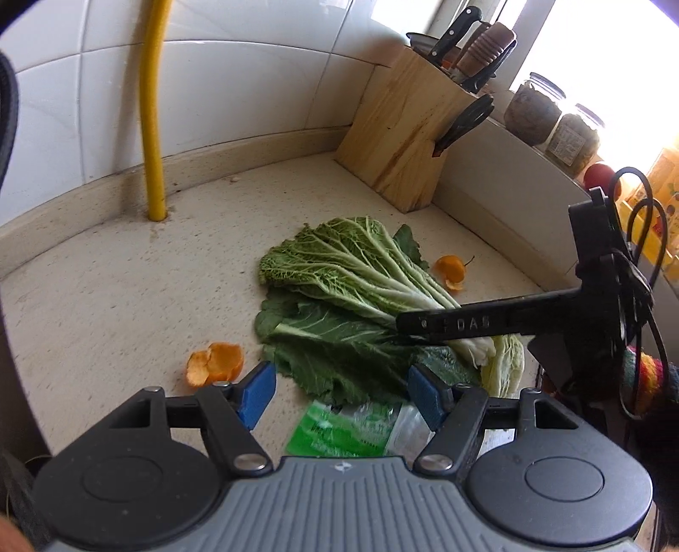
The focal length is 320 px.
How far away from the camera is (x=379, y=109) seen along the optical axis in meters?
0.377

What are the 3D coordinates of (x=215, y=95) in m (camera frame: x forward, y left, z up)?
(0.264, 0.133, 0.211)

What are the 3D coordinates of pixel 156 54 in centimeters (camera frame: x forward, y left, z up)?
(16.8, 15.2, 19.8)

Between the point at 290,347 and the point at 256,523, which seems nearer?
the point at 256,523

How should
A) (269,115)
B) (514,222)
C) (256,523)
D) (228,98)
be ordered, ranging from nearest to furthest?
(256,523), (228,98), (269,115), (514,222)

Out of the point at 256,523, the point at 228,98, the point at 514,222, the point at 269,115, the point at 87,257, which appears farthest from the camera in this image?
the point at 514,222

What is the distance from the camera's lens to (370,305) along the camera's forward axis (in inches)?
10.08

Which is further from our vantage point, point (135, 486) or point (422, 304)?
point (422, 304)

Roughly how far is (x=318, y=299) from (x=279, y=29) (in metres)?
0.301

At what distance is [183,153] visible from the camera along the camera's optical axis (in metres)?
0.284

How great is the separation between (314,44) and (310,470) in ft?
1.415

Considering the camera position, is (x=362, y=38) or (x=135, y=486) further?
(x=362, y=38)

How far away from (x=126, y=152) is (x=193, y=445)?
263 mm

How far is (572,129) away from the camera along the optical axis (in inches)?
12.88

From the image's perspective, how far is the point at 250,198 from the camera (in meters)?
0.332

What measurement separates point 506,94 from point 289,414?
1.904 ft

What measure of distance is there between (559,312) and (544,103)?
1.278 feet

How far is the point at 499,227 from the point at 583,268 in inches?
13.02

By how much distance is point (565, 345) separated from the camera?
0.154 m

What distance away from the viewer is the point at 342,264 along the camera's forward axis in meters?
0.272

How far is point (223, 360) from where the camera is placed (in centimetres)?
19.0

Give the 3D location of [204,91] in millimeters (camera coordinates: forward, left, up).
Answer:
(251, 140, 209)

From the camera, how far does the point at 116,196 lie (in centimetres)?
23.6
